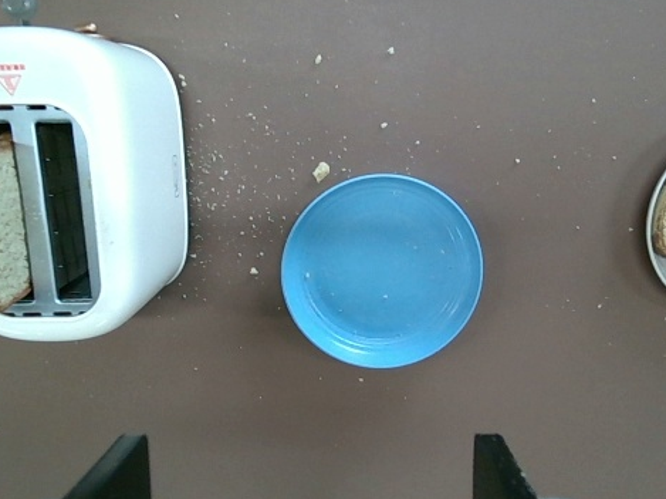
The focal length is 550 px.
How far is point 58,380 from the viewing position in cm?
59.3

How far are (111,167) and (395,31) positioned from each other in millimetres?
285

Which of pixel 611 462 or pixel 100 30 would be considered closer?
pixel 100 30

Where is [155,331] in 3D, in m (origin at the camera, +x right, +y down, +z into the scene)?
(-0.185, 0.086, 0.579)

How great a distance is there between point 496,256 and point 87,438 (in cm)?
48.2

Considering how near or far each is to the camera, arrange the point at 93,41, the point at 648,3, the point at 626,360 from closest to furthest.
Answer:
1. the point at 93,41
2. the point at 648,3
3. the point at 626,360

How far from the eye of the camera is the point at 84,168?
0.38 m

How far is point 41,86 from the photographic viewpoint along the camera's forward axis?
1.186 feet

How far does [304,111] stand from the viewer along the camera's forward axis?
52.3 cm

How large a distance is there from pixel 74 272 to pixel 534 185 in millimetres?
423

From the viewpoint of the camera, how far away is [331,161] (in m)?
0.54

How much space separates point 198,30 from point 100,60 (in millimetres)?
158

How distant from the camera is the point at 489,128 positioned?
0.53m

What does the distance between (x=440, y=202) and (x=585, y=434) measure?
0.32 meters

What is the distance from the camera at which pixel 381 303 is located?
22.26 inches

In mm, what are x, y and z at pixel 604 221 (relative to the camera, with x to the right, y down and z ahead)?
(276, -29, 550)

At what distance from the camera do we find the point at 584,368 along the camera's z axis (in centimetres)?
59.1

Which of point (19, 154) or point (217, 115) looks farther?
point (217, 115)

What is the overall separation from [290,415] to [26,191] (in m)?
0.35

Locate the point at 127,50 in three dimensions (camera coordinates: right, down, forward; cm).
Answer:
(-16.2, -15.7, 43.3)

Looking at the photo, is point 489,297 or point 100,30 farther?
point 489,297

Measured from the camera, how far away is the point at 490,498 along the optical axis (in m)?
0.13

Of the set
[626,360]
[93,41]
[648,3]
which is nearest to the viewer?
[93,41]
